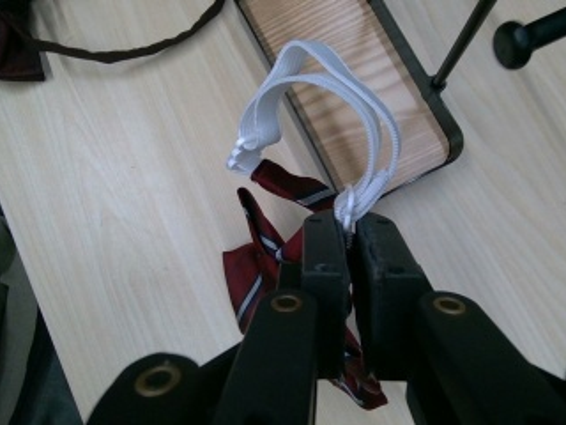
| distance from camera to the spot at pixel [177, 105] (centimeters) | 30.7 |
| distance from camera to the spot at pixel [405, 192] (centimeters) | 29.0 |
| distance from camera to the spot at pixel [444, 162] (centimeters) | 27.8 |
